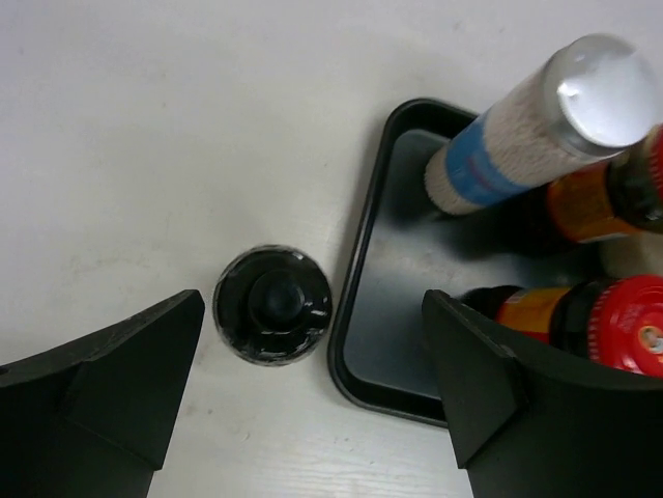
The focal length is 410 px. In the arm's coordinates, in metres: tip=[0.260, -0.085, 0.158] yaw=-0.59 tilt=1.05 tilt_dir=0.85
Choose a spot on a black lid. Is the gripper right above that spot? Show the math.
Black lid: pixel (272, 295)
Going straight down, the gripper lands at: (304, 301)
Error right in the picture ≈ -0.012 m
Error up in the picture ≈ 0.002 m
Picture right, in the arm's axes = (cos(yaw), sin(yaw)) = (cos(-0.59), sin(-0.59)) = (0.831, -0.556)
Picture up, in the arm's axes = (-sin(yaw), cos(yaw)) = (0.556, 0.831)
Move = error right × picture right + error up × picture up = -0.012 × (0.831, -0.556) + 0.002 × (0.556, 0.831) = (-0.009, 0.008) m
New position = tip + move = (0.260, -0.085) + (-0.009, 0.008) = (0.251, -0.077) m
Length of the move = √((-0.009)² + 0.008²) = 0.012 m
Lined up (within 0.02 m)? 0.012 < 0.02, so yes
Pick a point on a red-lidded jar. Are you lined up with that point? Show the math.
Red-lidded jar: pixel (606, 321)
Going straight down, the gripper lands at: (304, 301)
Error right in the picture ≈ 0.150 m
Error up in the picture ≈ -0.010 m
Picture right, in the arm's axes = (cos(yaw), sin(yaw)) = (cos(-0.59), sin(-0.59)) = (0.831, -0.556)
Picture up, in the arm's axes = (-sin(yaw), cos(yaw)) = (0.556, 0.831)
Move = error right × picture right + error up × picture up = 0.150 × (0.831, -0.556) + (-0.010) × (0.556, 0.831) = (0.119, -0.092) m
New position = tip + move = (0.260, -0.085) + (0.119, -0.092) = (0.379, -0.177) m
Length of the move = √(0.119² + (-0.092)²) = 0.150 m
Lined up (within 0.02 m)? 0.150 ≥ 0.02, so no
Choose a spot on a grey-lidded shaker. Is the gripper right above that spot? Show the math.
Grey-lidded shaker: pixel (587, 104)
Going straight down, the gripper lands at: (304, 301)
Error right in the picture ≈ 0.133 m
Error up in the picture ≈ 0.091 m
Picture right, in the arm's axes = (cos(yaw), sin(yaw)) = (cos(-0.59), sin(-0.59)) = (0.831, -0.556)
Picture up, in the arm's axes = (-sin(yaw), cos(yaw)) = (0.556, 0.831)
Move = error right × picture right + error up × picture up = 0.133 × (0.831, -0.556) + 0.091 × (0.556, 0.831) = (0.161, 0.002) m
New position = tip + move = (0.260, -0.085) + (0.161, 0.002) = (0.421, -0.083) m
Length of the move = √(0.161² + 0.002²) = 0.161 m
Lined up (within 0.02 m)? 0.161 ≥ 0.02, so no
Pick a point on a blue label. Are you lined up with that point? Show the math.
Blue label: pixel (478, 181)
Going straight down, the gripper lands at: (304, 301)
Error right in the picture ≈ 0.126 m
Error up in the picture ≈ 0.081 m
Picture right, in the arm's axes = (cos(yaw), sin(yaw)) = (cos(-0.59), sin(-0.59)) = (0.831, -0.556)
Picture up, in the arm's axes = (-sin(yaw), cos(yaw)) = (0.556, 0.831)
Move = error right × picture right + error up × picture up = 0.126 × (0.831, -0.556) + 0.081 × (0.556, 0.831) = (0.150, -0.003) m
New position = tip + move = (0.260, -0.085) + (0.150, -0.003) = (0.410, -0.088) m
Length of the move = √(0.150² + (-0.003)²) = 0.150 m
Lined up (within 0.02 m)? 0.150 ≥ 0.02, so no
